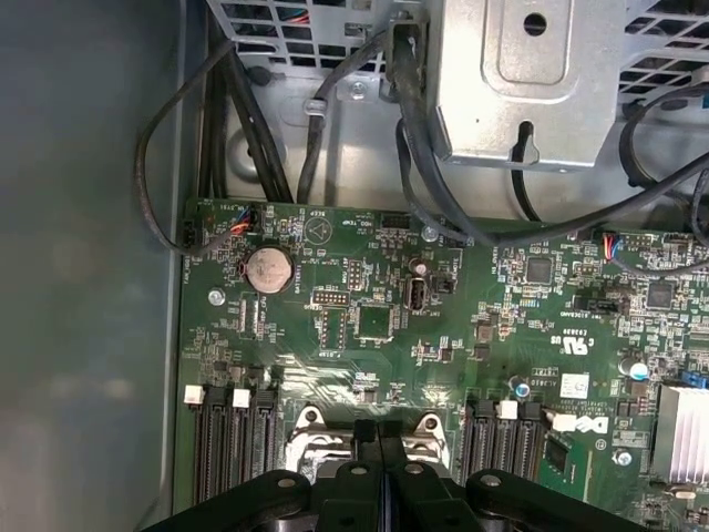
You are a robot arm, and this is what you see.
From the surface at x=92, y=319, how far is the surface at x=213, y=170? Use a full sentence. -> distance from the surface at x=92, y=319 to the surface at x=213, y=170 is roughly 100 millimeters
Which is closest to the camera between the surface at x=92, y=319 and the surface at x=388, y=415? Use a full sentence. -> Measured from the camera, the closer of the surface at x=92, y=319 and the surface at x=388, y=415 is the surface at x=92, y=319.
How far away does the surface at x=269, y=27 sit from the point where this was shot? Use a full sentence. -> The camera sees the surface at x=269, y=27 at a depth of 164 millimeters.
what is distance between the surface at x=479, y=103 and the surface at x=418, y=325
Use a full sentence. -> The distance of the surface at x=479, y=103 from the surface at x=418, y=325 is about 111 millimeters.
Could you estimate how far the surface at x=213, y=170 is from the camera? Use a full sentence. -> The distance between the lens and the surface at x=213, y=170 is 210 millimeters.
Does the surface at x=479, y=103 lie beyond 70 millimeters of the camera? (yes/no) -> Yes.
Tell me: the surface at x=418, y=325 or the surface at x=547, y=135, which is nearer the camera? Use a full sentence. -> In the depth comparison of the surface at x=418, y=325 and the surface at x=547, y=135, the closer one is the surface at x=547, y=135.
